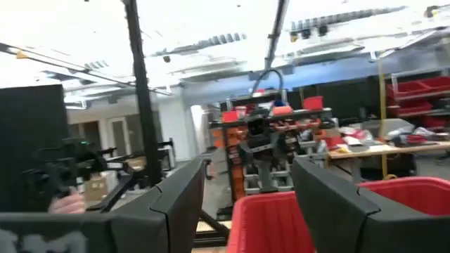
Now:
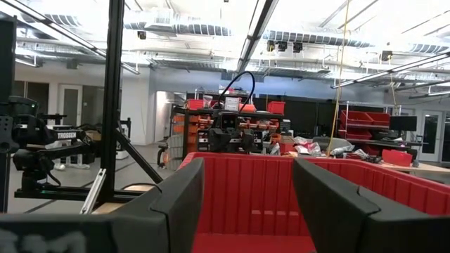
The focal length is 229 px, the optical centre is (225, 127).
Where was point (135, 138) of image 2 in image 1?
[180, 155]
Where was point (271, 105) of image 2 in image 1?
[308, 102]
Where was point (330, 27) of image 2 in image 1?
[355, 0]
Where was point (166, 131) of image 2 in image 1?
[207, 141]
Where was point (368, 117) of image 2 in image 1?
[423, 86]
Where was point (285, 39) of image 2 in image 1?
[307, 26]
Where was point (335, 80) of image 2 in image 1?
[372, 53]
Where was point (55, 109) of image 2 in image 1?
[107, 143]
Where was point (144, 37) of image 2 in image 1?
[169, 60]
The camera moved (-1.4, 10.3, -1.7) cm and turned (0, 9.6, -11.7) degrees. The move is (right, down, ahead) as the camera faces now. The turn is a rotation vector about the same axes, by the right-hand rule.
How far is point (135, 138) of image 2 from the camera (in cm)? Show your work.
Match in image 1: (180, 155)
Lens distortion: small
Without the rotation = (180, 155) rotated by (0, -9.6, 11.7) degrees = (134, 142)
Parallax in y = 142 − 138 = 4 px, too small to triangulate
Depth by eye ≈ 534.4 cm
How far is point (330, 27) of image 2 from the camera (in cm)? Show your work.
Match in image 1: (355, 0)
Lens distortion: small
Without the rotation = (355, 0) rotated by (0, -9.6, 11.7) degrees = (329, 33)
Parallax in y = 33 − 27 = 6 px, too small to triangulate
Depth by eye ≈ 364.7 cm
